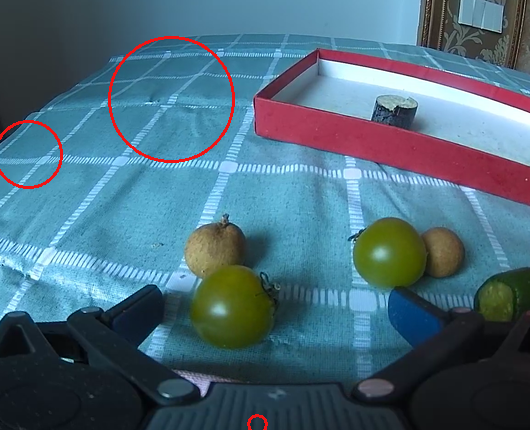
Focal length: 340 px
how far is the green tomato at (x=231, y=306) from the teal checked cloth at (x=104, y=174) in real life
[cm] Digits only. 17.7
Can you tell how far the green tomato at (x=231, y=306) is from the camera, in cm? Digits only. 12.2
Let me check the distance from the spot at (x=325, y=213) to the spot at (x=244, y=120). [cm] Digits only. 14.1
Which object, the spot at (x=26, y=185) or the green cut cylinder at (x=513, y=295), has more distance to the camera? spot at (x=26, y=185)
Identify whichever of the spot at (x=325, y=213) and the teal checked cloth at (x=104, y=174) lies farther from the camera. teal checked cloth at (x=104, y=174)
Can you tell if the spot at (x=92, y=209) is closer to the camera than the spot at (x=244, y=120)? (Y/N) Y
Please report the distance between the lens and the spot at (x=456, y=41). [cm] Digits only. 75.1
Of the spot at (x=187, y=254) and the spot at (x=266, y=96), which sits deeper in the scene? spot at (x=266, y=96)
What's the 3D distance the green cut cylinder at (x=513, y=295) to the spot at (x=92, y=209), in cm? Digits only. 24.6
